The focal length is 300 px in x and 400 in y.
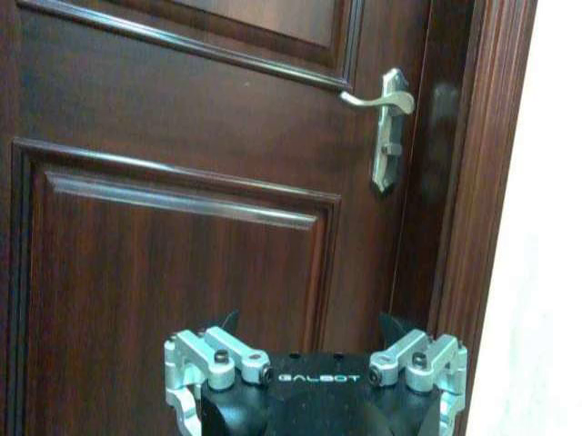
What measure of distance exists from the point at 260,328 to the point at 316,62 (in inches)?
12.74

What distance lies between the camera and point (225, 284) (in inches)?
17.73

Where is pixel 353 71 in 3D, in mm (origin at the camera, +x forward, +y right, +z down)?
(456, 87, -176)

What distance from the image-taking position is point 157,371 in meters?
0.444

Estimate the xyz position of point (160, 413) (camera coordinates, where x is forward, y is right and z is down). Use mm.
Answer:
(452, -213, 225)

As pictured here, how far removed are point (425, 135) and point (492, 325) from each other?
24.1cm

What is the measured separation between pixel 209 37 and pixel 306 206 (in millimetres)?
230

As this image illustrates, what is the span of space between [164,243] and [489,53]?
19.09 inches

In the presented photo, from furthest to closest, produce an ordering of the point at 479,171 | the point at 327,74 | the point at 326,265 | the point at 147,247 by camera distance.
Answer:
the point at 326,265 > the point at 327,74 > the point at 147,247 > the point at 479,171

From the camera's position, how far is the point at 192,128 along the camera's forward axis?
41.5cm

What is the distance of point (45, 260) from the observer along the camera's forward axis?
1.294 feet

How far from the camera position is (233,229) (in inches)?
17.47

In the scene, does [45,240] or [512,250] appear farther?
[512,250]

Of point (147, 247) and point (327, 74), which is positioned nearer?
point (147, 247)

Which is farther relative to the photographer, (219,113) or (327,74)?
(327,74)

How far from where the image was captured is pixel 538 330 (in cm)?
46.5

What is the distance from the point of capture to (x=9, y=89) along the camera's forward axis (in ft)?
1.190

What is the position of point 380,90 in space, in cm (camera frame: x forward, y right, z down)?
(46.8, 13.3, -15.8)

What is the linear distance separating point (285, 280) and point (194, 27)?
1.005ft

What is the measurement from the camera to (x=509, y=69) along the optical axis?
1.243ft

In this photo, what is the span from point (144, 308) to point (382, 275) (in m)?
0.379

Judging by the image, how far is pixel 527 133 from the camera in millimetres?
426

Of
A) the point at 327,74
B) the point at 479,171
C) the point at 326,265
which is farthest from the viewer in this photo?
the point at 326,265
